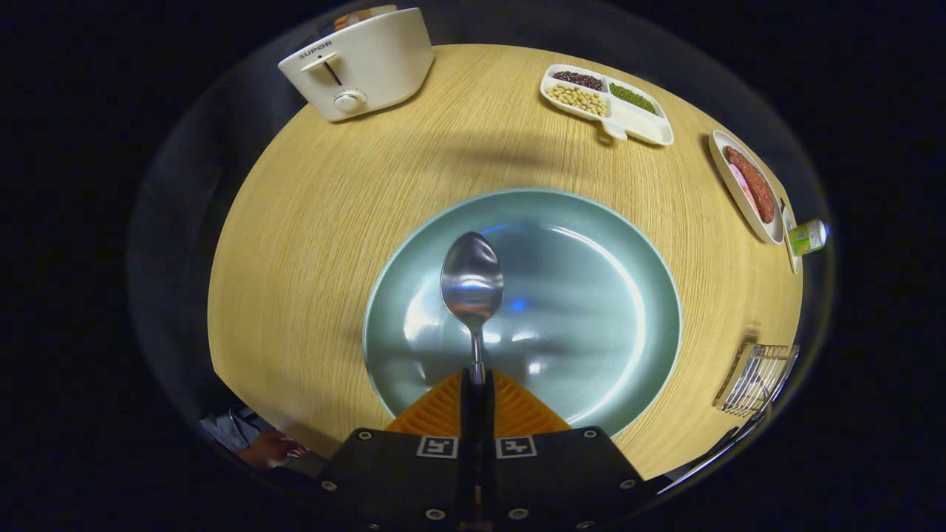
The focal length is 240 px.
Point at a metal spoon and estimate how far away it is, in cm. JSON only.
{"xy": [471, 274], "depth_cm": 15.1}
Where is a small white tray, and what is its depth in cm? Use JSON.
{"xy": [625, 119], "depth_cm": 17.0}
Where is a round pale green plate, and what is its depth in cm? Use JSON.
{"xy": [582, 329], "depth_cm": 15.4}
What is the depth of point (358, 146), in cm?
20.5
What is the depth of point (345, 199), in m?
0.194
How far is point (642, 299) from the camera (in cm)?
14.7
